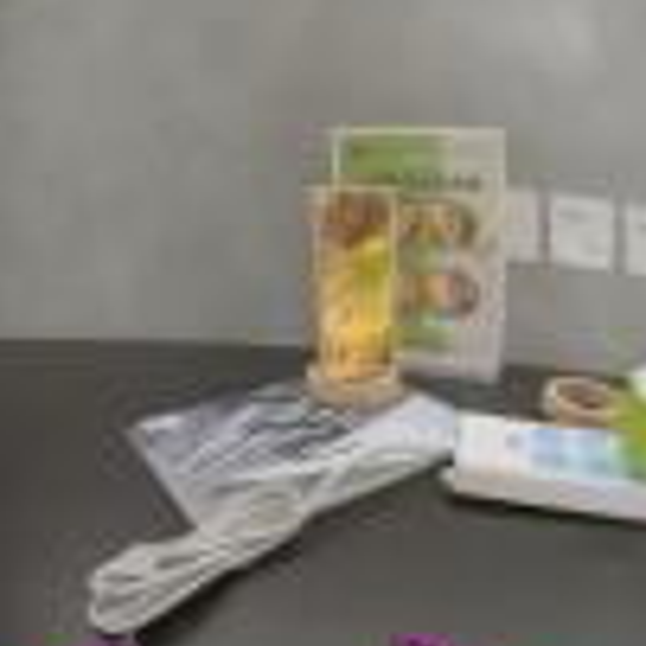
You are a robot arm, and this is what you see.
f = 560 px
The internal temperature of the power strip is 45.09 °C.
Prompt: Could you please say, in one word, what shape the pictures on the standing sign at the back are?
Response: Round

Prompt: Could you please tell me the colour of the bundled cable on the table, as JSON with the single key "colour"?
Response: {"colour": "white"}

Prompt: Depth reading at point x=450, y=54 (centimeters)? Number only.
Response: 65.4

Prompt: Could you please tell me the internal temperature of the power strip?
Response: It is 45.09 °C.

Prompt: Guess how far the grey wall near x=143, y=131 is from the lens. [centimeters] Number only.
Response: 79.8

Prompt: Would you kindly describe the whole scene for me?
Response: A dark tabletop stands against a plain grey wall with pale square plates on it. On the table are a bundled white cable, a power strip, a printed sheet, and a golden picture panel in a round base, with a green and white sign behind it. A tan ring and part of a green and white object are at the right.

